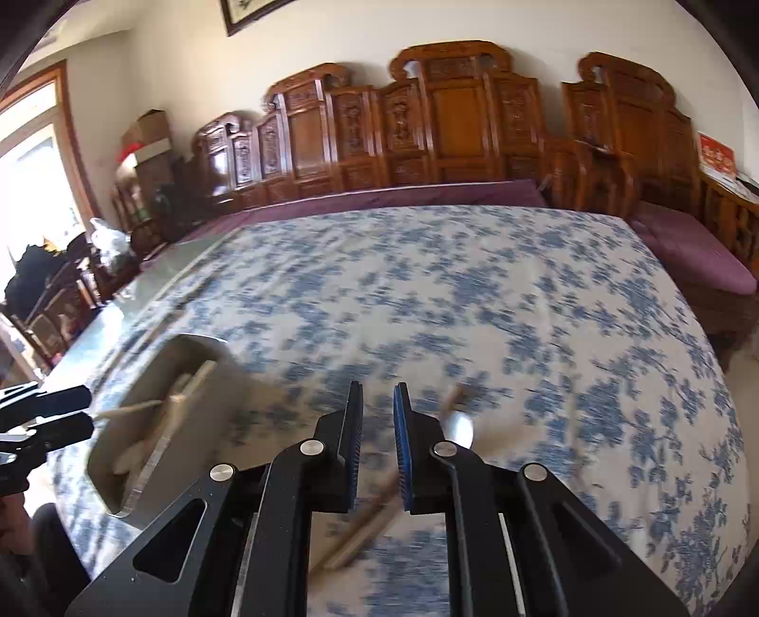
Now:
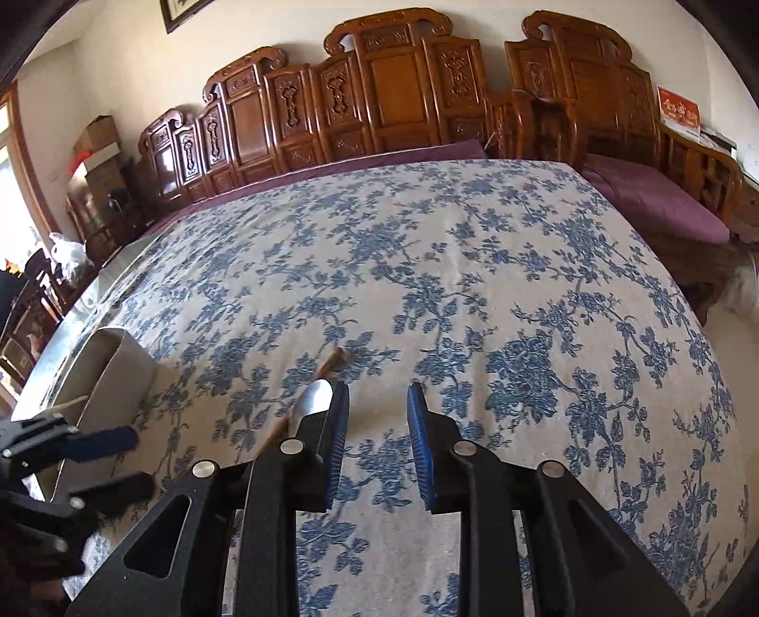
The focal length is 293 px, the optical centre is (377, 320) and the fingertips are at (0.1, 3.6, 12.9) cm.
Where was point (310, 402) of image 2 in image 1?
[453, 433]
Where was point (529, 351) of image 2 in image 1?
[604, 395]
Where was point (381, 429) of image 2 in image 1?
[503, 453]
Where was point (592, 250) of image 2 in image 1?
[647, 310]
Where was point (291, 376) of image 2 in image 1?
[417, 405]
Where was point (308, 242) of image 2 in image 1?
[405, 276]
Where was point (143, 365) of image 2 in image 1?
[236, 379]
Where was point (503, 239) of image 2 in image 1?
[579, 296]
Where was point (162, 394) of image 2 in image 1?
[262, 410]
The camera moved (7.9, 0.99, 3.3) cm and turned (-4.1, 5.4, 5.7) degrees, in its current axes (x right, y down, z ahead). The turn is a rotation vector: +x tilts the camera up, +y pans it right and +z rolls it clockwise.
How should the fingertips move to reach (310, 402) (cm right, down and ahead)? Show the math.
Same point in image 1: (453, 433)
Lens distortion: too large to triangulate
Depth by eye ≈ 17.8 cm
Right of the camera ≈ -4.3 cm
Down from the camera ≈ 5.3 cm
Offset = (right, down, depth) − fingertips = (-4.3, 5.3, 17.8) − (0.1, 3.6, 12.9) = (-4.4, 1.7, 4.9) cm
Between the fingers? no
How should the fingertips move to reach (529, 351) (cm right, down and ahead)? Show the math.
Same point in image 1: (604, 395)
Lens distortion: too large to triangulate
Depth by eye ≈ 17.6 cm
Right of the camera ≈ 10.1 cm
Down from the camera ≈ 2.1 cm
Offset = (right, down, depth) − fingertips = (10.1, 2.1, 17.6) − (0.1, 3.6, 12.9) = (10.0, -1.5, 4.7) cm
Between the fingers? no
